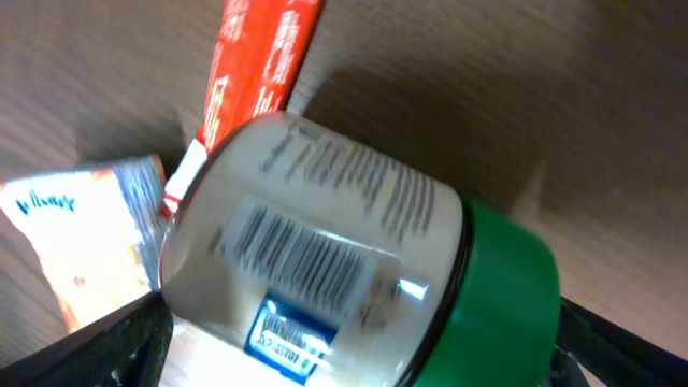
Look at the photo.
Q1. Please say whether the green lid @ (x=496, y=344) lies to the right of the robot's hand. (Y/N)
A1. Y

Q2. Looking at this photo, what's the depth of the green lid @ (x=496, y=344)?
A2. approximately 7 cm

